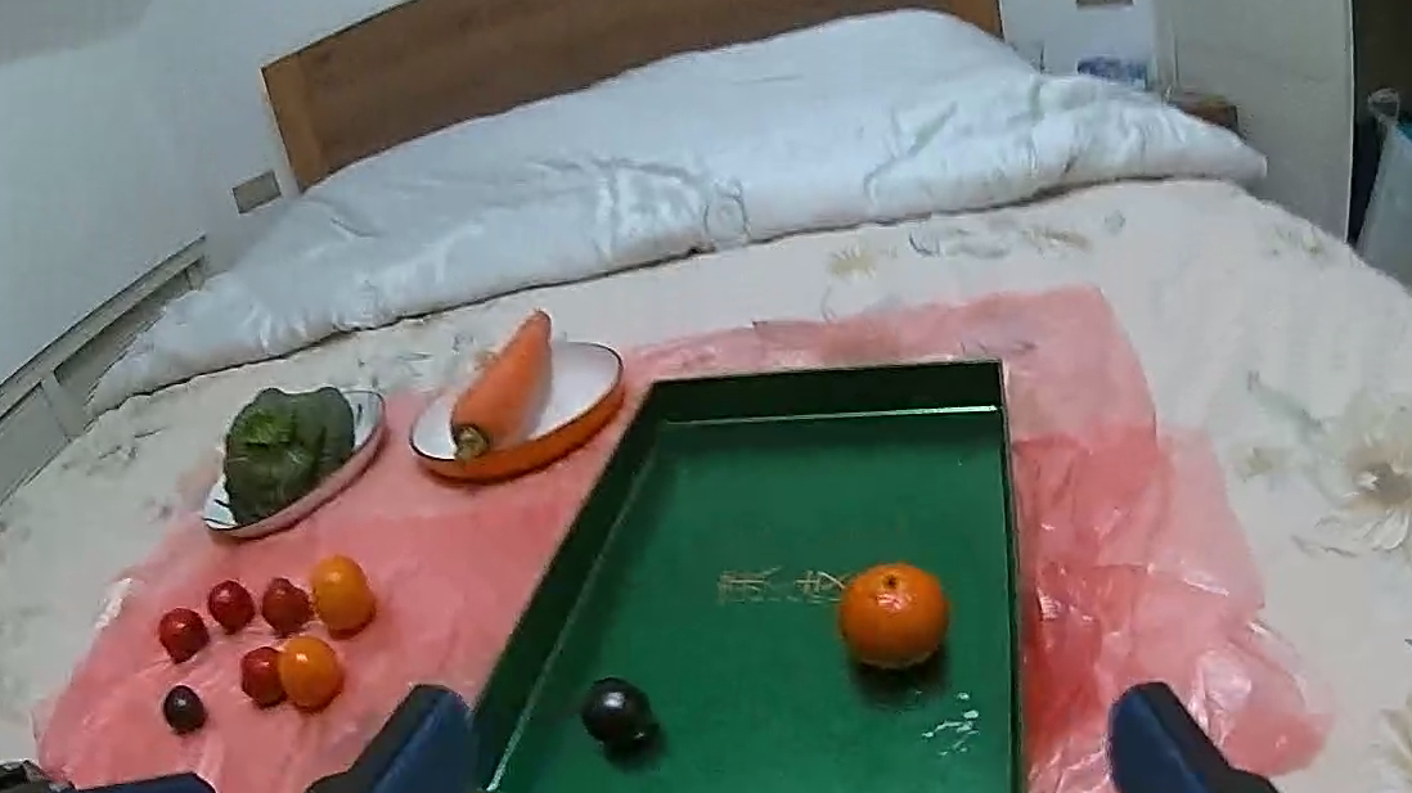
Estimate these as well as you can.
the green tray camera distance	15.5 inches
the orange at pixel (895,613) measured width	1.7 inches
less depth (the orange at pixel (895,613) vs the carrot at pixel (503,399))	The orange
